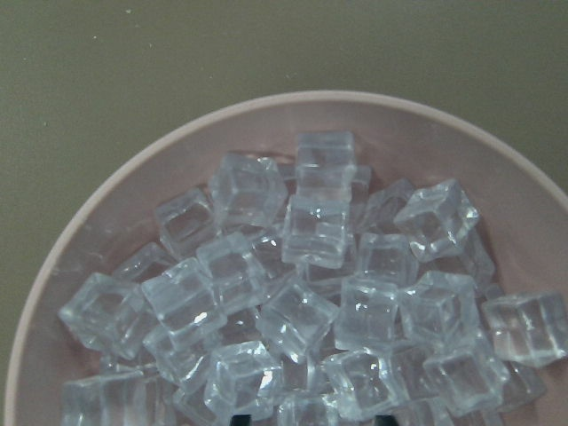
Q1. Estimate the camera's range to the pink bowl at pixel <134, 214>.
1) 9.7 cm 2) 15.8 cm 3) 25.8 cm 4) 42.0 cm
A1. 2) 15.8 cm

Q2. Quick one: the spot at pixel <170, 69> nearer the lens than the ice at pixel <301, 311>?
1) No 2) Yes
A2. 1) No

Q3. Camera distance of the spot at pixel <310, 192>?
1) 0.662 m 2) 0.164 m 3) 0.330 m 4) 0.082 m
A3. 2) 0.164 m

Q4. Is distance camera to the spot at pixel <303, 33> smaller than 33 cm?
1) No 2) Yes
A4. 2) Yes

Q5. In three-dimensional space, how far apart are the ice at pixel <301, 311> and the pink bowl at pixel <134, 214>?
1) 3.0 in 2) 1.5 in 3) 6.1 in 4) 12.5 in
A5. 1) 3.0 in

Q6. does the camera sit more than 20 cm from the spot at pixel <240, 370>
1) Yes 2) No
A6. 2) No

